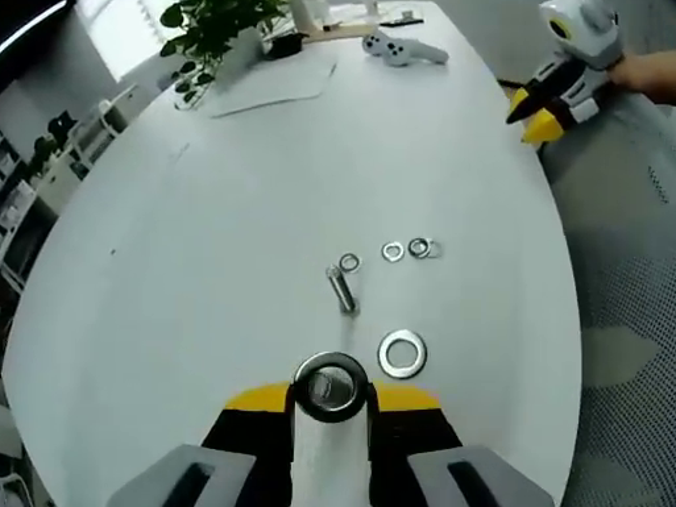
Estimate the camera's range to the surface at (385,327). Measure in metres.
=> Maybe 0.201 metres.
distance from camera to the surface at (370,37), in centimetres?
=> Its depth is about 48.3 centimetres.
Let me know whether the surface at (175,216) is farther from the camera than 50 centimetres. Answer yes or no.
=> No.
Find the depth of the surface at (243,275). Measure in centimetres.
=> The camera is 25.4 centimetres from the surface at (243,275).
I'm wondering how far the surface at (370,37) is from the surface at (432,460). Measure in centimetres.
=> That's roughly 68.8 centimetres.
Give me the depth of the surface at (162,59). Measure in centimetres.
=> I'd say 222.4 centimetres.
